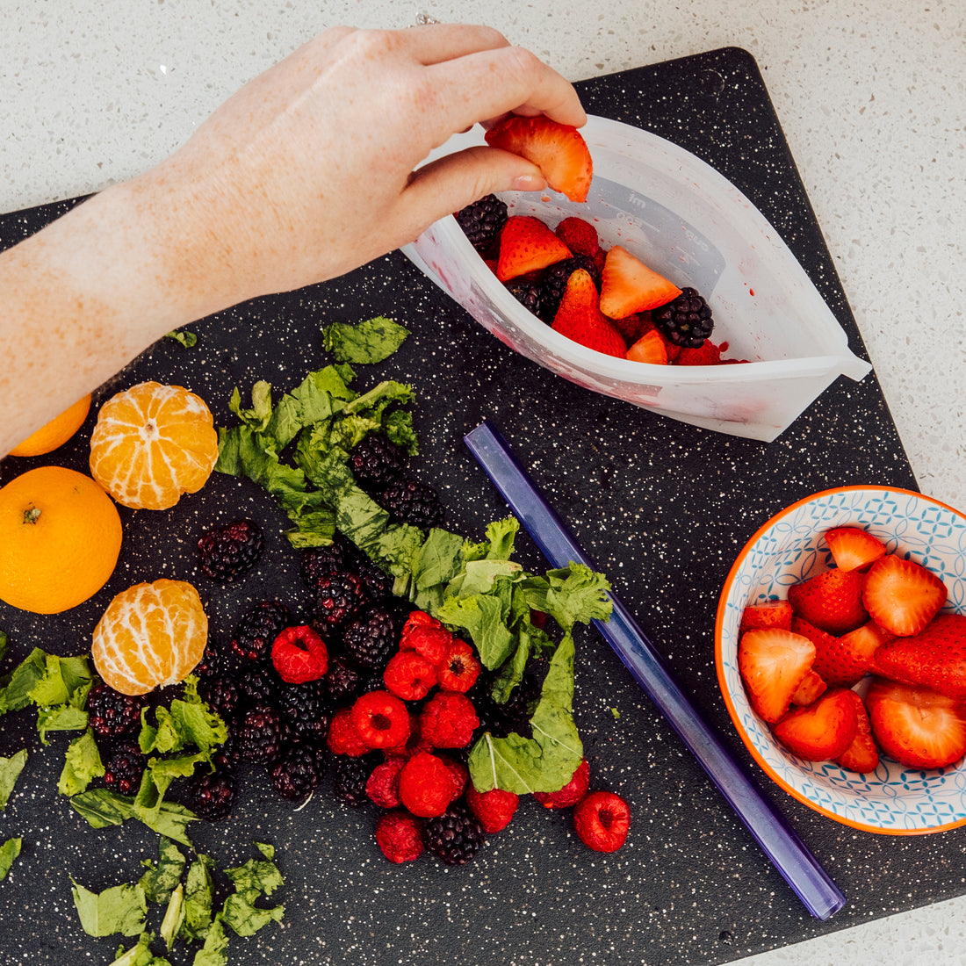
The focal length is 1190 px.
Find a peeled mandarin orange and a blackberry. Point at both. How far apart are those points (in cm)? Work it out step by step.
Peeled mandarin orange: at (153, 445), depth: about 45.5 cm
Blackberry: at (260, 630), depth: about 46.7 cm
Gap across the image: about 8.2 cm
Depth gap = 46.7 - 45.5 = 1.2 cm
Straight-line distance = sqrt(gap across the image^2 + depth gap^2) = sqrt(8.2^2 + 1.2^2) = 8.3 cm
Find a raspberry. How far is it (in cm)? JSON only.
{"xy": [425, 785], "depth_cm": 44.6}
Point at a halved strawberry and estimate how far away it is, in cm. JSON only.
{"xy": [548, 151], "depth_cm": 40.8}
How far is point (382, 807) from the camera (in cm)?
47.1
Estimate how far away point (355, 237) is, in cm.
38.9
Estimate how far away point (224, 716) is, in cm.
46.8
